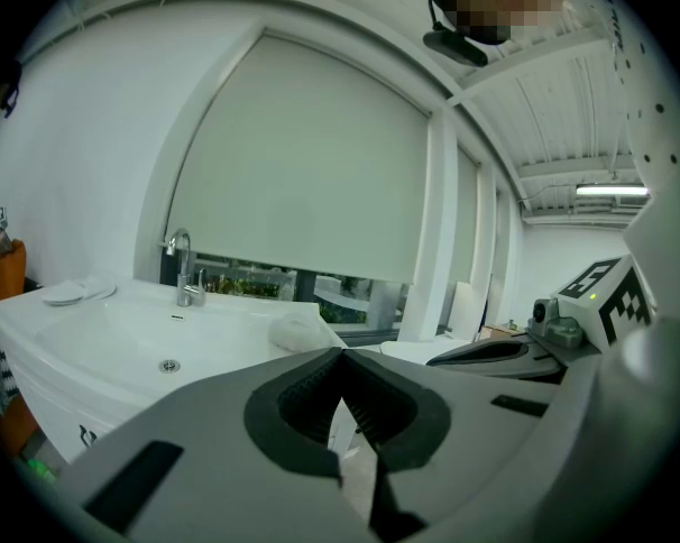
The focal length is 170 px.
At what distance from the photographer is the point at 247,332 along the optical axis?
45.7 cm

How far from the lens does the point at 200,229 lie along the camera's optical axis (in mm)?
627

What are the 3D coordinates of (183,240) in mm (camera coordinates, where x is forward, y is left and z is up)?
(409, 484, 93)

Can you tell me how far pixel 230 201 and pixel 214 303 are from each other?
463 mm

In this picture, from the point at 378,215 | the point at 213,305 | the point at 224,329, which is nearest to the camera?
the point at 224,329

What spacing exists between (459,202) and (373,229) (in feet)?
3.889

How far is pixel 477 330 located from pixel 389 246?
1.575 meters

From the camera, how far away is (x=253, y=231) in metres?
0.733

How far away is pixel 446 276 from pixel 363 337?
814mm

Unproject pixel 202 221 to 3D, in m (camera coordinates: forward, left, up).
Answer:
(0.626, 0.624, 0.223)

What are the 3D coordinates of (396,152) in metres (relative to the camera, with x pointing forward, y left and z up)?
(1.018, -0.404, 0.849)

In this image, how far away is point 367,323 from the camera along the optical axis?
5.307 ft

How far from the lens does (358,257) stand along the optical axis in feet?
3.271

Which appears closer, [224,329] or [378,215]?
[224,329]

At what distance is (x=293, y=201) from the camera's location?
79.1 centimetres

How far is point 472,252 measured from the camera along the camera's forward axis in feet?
5.475

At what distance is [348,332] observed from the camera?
1384 millimetres

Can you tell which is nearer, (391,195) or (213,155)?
(213,155)

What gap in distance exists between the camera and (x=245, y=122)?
61.3 cm

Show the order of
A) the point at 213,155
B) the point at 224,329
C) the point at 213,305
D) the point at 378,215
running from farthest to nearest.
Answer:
the point at 378,215, the point at 213,155, the point at 213,305, the point at 224,329

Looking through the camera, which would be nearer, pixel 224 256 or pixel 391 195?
pixel 224 256

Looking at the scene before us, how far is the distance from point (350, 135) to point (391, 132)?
0.364 m

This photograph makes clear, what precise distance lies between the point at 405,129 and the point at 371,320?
1676mm
